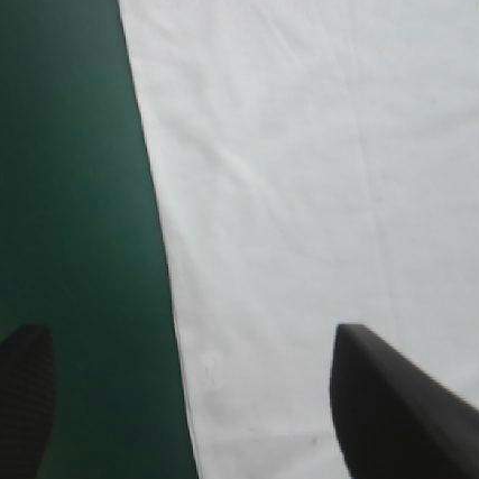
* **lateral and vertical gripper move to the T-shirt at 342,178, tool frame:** 91 millimetres to the right, then 24 millimetres down
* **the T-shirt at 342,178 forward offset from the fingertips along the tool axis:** 217 millimetres
